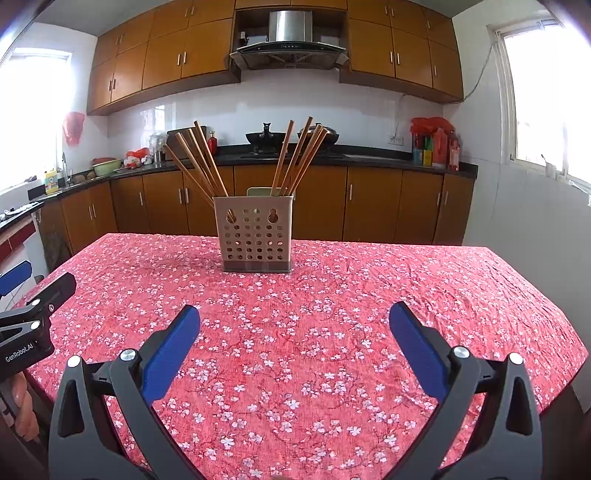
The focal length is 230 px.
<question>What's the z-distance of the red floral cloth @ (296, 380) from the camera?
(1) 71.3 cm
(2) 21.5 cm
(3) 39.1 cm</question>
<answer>2</answer>
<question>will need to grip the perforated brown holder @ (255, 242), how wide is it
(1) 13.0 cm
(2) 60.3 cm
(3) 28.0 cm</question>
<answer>1</answer>
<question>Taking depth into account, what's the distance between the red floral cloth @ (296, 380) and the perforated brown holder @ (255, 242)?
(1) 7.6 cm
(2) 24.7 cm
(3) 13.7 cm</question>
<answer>2</answer>
